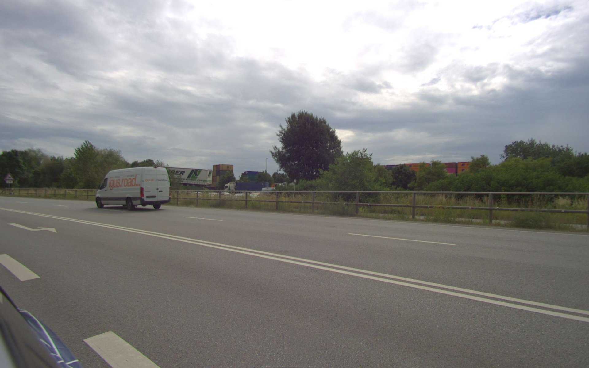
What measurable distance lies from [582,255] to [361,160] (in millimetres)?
14502

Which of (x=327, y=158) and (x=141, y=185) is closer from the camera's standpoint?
(x=141, y=185)

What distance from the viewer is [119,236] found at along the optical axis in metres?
9.33

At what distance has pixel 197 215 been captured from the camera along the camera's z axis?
51.8ft

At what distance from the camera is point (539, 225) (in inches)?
387

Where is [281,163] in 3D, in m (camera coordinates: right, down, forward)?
(-1.29, -2.80, 46.07)

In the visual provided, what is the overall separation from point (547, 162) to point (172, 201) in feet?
125

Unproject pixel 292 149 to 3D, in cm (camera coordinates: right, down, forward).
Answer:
(38, -482, 4545)

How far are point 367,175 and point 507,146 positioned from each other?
1309 inches

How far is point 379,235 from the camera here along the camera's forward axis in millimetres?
8932

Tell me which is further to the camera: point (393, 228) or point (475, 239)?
point (393, 228)

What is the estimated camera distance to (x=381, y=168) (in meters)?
38.5

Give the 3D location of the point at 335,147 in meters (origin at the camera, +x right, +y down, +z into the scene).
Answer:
(6.56, -5.03, 44.04)

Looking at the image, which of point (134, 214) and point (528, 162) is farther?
point (528, 162)

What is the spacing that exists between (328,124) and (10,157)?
62.5 metres

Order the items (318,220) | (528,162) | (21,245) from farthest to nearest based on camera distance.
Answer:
(528,162)
(318,220)
(21,245)

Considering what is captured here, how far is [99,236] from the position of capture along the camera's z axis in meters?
9.35

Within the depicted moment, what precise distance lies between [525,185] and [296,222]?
43.9ft

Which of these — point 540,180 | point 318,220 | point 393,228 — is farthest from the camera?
point 540,180

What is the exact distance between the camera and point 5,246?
7.99 meters

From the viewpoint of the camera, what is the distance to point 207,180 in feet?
214

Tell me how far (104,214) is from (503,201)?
22.2m

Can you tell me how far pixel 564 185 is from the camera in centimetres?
1597
